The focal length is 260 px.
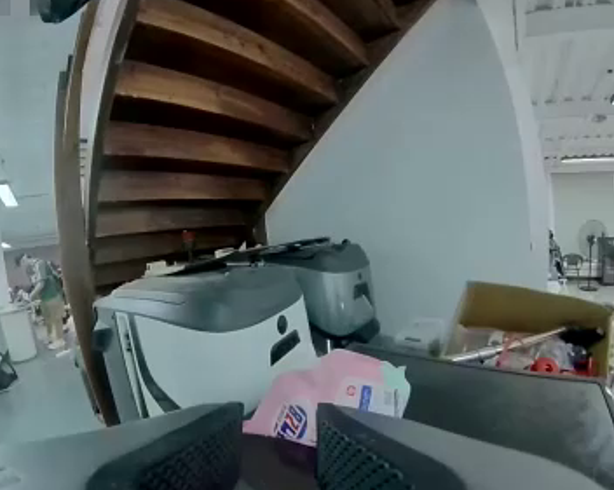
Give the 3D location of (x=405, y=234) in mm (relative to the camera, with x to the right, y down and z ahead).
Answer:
(551, -64, 1448)

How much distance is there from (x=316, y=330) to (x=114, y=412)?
4.446 ft

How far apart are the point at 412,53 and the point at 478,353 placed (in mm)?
1484

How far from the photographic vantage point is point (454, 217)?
4.267 feet

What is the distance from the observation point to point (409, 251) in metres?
1.448

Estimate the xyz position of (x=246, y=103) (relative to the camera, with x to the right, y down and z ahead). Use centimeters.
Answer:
(-28.6, -71.2, 123.1)

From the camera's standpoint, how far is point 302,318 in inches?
31.76

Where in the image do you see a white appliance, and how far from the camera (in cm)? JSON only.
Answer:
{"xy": [199, 339], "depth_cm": 51.6}

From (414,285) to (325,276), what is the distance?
2.039 ft

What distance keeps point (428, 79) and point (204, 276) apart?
1.462 meters

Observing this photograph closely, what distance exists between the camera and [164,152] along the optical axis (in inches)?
44.22

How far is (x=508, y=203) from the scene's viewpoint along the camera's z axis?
1155 millimetres

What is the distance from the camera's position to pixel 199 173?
149.5 centimetres

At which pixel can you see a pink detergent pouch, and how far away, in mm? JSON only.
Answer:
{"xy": [330, 394], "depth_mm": 280}

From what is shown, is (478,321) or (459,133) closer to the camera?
(478,321)

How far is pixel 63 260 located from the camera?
107.8 cm

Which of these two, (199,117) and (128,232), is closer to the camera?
(199,117)

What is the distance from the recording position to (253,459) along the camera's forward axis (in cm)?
29.2
